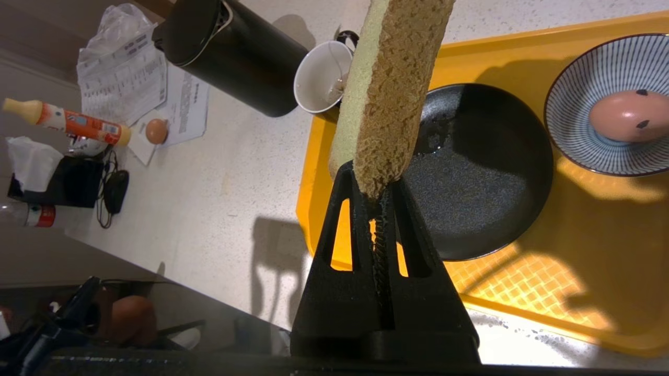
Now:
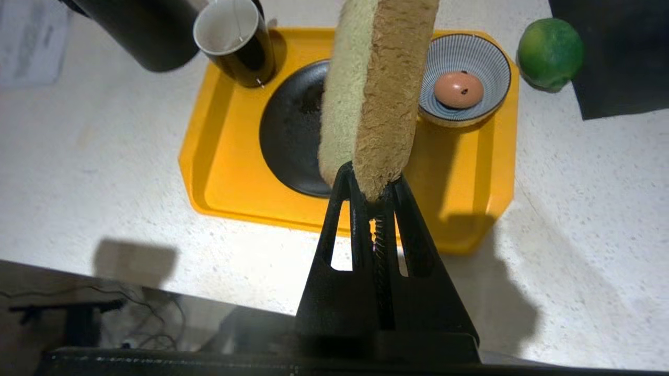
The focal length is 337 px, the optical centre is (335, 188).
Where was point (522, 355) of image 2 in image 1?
out of view
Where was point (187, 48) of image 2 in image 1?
hidden
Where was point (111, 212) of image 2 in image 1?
[250, 255]
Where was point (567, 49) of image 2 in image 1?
out of view
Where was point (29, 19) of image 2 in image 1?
[184, 80]
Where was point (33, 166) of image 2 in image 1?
[196, 210]
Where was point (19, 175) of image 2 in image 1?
[189, 218]
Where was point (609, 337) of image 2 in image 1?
out of view
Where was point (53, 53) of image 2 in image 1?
[200, 108]
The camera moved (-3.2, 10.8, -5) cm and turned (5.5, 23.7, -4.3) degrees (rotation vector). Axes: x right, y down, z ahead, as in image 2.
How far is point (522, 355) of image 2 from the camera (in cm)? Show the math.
Match in image 1: out of view, so can't triangulate
Depth by eye ≈ 35.8 cm
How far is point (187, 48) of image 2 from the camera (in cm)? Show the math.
Match in image 1: hidden, so can't triangulate
Depth by eye ≈ 53.9 cm
